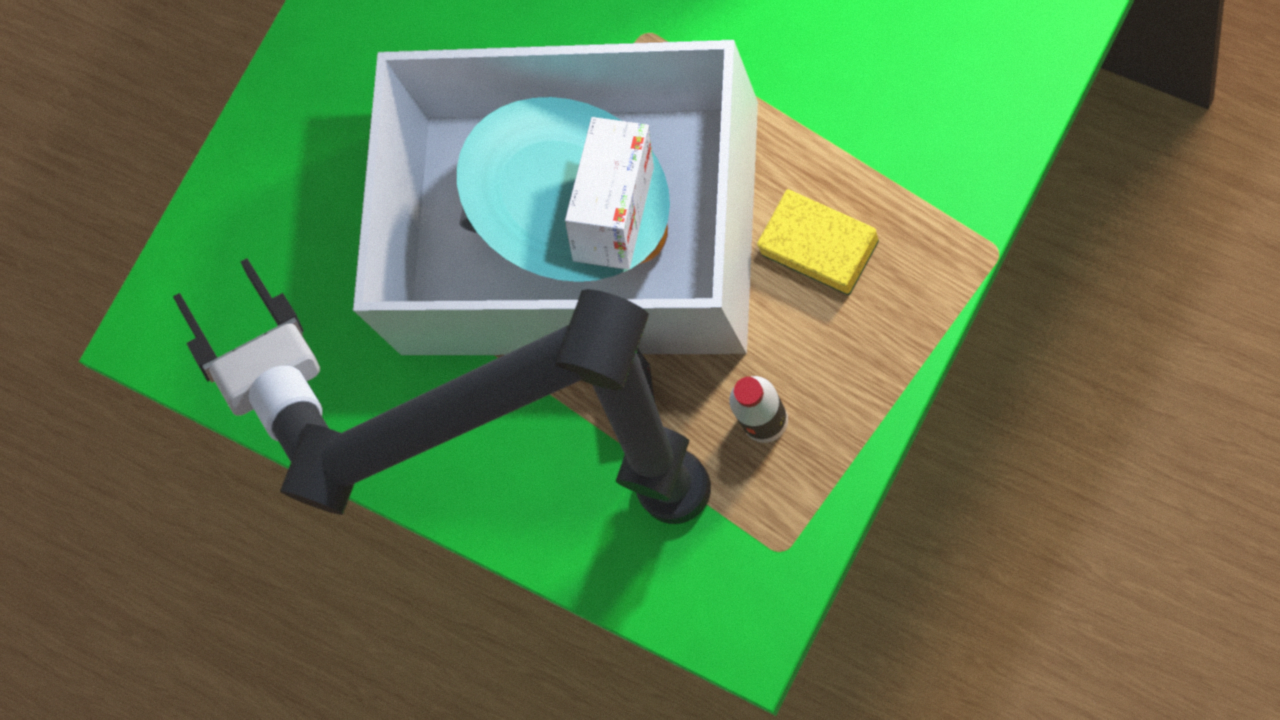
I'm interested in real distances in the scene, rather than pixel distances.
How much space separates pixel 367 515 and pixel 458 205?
101.9cm

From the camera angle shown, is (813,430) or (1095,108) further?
(1095,108)

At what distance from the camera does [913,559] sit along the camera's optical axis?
3.29m

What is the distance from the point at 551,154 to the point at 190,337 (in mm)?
497

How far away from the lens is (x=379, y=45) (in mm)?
2665

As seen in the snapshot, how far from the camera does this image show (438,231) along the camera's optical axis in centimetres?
257.6

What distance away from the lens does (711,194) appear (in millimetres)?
2520

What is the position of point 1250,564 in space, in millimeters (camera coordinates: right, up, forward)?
(875, -293, 3188)

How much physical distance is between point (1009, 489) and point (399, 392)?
1.13m

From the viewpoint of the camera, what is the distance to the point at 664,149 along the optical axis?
254.7cm

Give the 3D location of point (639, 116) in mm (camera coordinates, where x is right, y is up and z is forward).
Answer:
(-1, 281, 2565)

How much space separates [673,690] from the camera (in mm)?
3306

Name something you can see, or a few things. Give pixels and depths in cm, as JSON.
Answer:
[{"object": "sponge", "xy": [818, 242], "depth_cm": 244.1}, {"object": "plate", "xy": [537, 186], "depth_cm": 242.9}]

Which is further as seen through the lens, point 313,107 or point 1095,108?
point 1095,108

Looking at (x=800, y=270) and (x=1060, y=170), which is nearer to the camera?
(x=800, y=270)

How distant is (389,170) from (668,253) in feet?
1.07

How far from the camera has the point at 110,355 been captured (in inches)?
103.18

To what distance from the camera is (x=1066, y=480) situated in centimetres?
327.5
